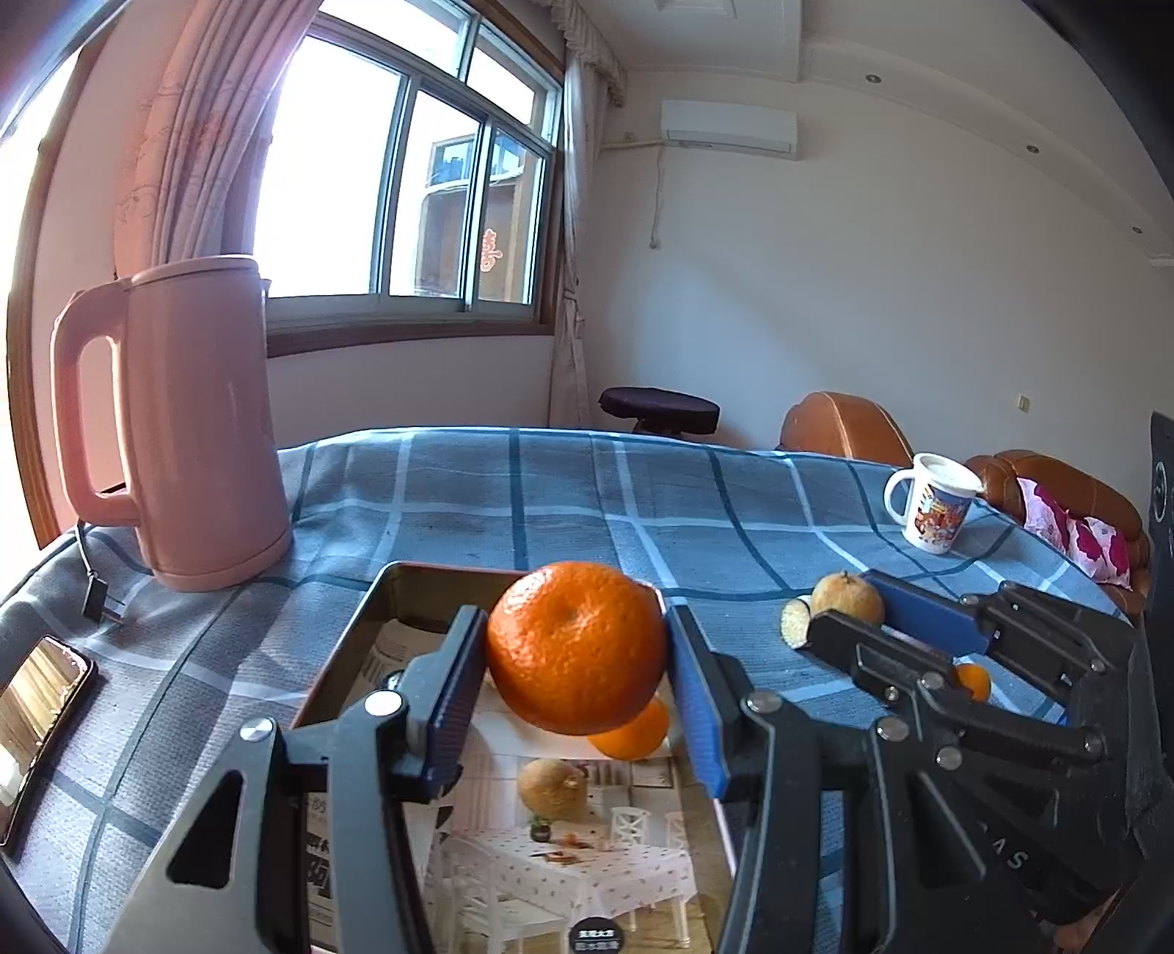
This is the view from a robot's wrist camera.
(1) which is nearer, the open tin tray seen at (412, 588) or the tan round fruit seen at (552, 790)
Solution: The tan round fruit
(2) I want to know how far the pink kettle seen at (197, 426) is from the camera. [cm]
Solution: Roughly 21.9 cm
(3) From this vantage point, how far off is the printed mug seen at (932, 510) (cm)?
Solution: Roughly 39.3 cm
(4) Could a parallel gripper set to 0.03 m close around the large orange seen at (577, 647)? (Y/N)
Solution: N
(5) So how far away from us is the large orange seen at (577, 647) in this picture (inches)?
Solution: Roughly 3.9 in
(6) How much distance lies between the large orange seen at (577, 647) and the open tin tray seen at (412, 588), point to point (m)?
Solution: Roughly 0.166 m
